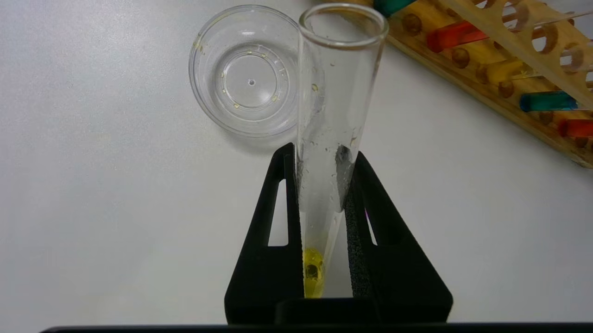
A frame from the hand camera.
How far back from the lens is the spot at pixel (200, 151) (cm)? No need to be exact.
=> 24
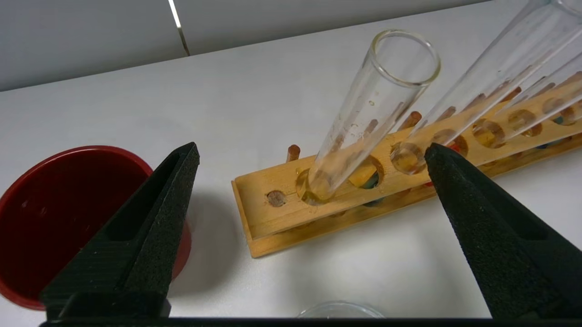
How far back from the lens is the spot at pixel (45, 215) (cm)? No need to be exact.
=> 17
